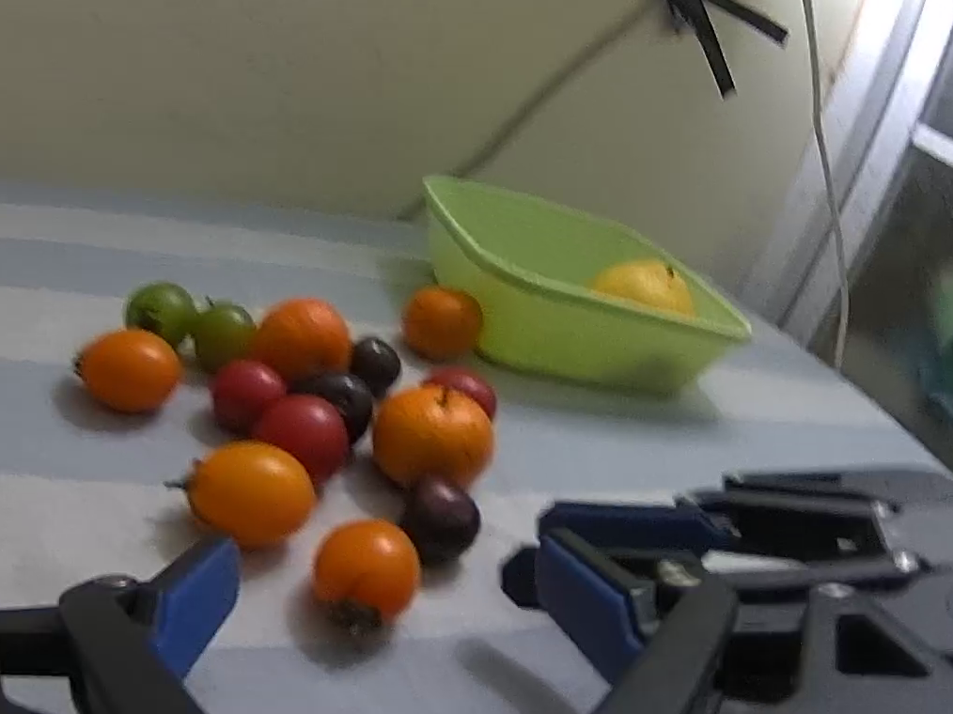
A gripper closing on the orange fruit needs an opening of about 30 millimetres.
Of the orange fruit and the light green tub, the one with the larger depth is the light green tub.
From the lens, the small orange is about 319 millimetres away.
